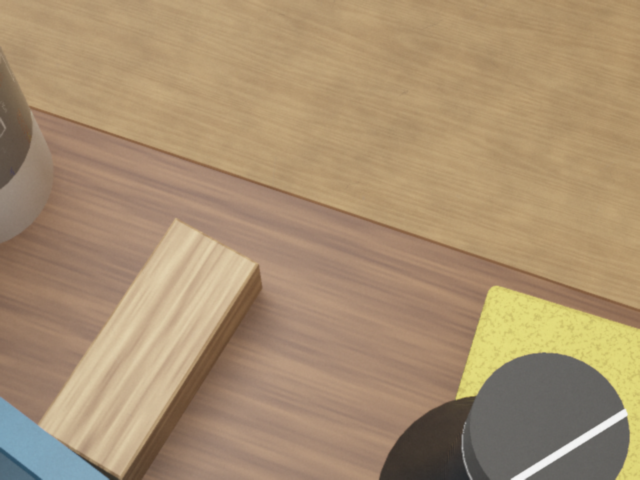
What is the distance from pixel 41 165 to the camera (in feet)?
1.64

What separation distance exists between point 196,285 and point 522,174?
2.432ft

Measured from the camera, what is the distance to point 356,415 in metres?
0.48

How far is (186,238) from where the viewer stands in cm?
47.9

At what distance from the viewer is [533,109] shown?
1.20 m

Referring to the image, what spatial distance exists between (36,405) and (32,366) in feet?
0.05

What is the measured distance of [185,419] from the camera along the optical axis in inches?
19.09

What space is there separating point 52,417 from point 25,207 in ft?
0.29

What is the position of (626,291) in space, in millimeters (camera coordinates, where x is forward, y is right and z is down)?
(1135, 263, 44)

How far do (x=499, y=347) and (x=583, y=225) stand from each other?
2.332 feet

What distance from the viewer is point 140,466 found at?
0.46 m

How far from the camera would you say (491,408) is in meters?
0.25

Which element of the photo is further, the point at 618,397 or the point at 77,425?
the point at 77,425

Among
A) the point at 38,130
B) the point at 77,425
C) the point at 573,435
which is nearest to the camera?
the point at 573,435

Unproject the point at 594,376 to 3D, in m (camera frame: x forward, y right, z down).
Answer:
(0.252, 0.052, 0.026)

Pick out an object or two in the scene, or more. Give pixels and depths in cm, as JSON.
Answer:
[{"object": "block", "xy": [153, 353], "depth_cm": 46.4}]

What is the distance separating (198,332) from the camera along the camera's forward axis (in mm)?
466
